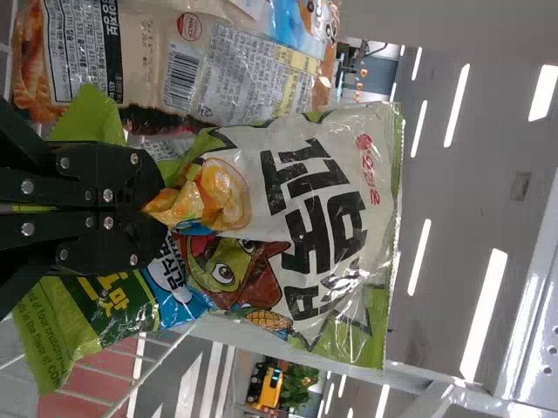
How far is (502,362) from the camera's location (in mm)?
263

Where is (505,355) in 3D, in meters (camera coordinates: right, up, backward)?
(0.171, -0.115, -0.261)

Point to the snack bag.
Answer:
(323, 209)

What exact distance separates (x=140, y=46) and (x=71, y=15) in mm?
36

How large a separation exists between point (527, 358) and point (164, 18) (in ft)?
1.14

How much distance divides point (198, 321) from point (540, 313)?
270 millimetres

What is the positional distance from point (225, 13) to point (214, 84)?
0.04 meters

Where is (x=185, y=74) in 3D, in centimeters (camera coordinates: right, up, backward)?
(-6.2, 8.4, -21.6)

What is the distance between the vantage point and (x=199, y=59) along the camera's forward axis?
0.21 meters

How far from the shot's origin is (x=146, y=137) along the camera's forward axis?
22.8 cm

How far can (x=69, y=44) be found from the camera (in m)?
0.18

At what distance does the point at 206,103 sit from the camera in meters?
0.22

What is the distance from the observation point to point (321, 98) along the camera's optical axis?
248 millimetres

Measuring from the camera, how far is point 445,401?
0.803 ft

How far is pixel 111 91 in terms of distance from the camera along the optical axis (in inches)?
7.97
